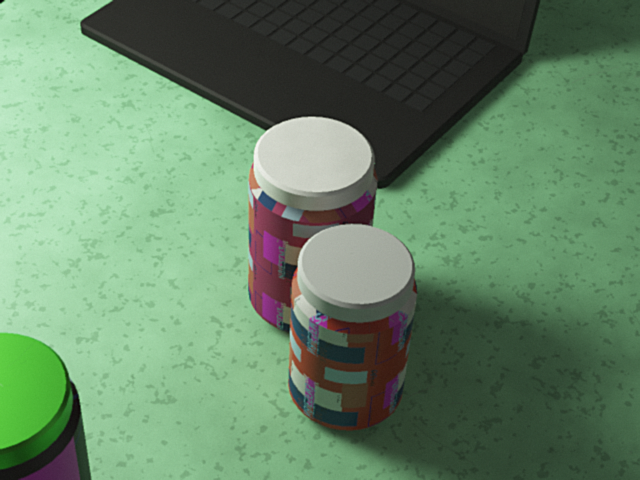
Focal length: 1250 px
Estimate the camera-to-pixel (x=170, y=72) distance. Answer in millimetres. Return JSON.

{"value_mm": 985}

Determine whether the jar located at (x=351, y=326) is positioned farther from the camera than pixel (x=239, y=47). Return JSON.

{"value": false}

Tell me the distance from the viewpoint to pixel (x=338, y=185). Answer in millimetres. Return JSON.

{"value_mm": 727}

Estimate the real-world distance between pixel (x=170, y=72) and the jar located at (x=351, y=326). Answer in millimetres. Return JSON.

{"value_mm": 372}

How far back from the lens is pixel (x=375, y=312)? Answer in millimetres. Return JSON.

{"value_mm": 683}

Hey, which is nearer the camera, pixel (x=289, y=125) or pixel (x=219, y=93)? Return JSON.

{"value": "pixel (x=289, y=125)"}

